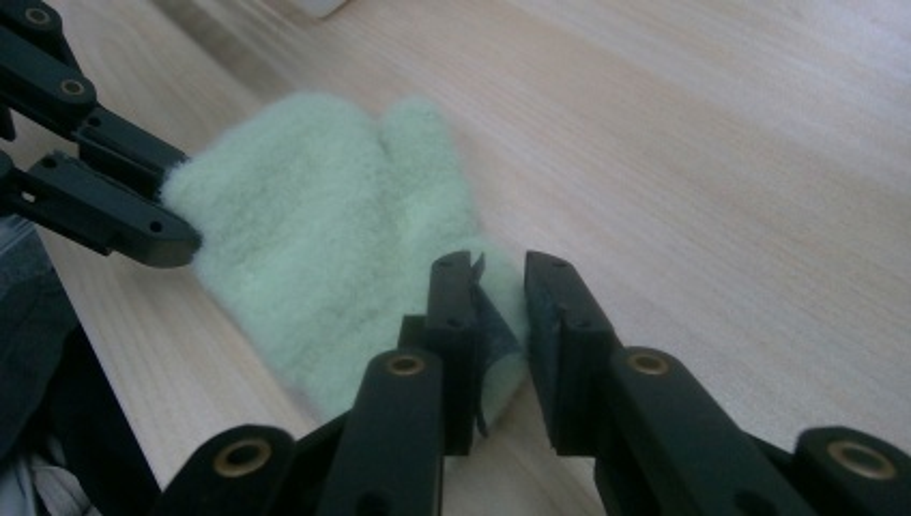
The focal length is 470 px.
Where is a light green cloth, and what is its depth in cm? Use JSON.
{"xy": [323, 198], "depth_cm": 11.4}
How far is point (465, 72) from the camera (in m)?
0.168
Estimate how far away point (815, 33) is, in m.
0.144
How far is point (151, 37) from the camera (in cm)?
22.2
